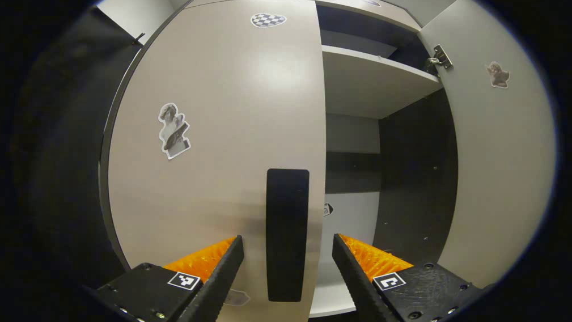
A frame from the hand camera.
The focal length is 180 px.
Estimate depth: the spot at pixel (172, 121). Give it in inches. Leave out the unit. 5.6
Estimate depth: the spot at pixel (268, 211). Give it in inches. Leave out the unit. 4.5
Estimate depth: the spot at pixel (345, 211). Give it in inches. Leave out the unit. 17.5
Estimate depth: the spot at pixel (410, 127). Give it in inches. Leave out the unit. 12.3
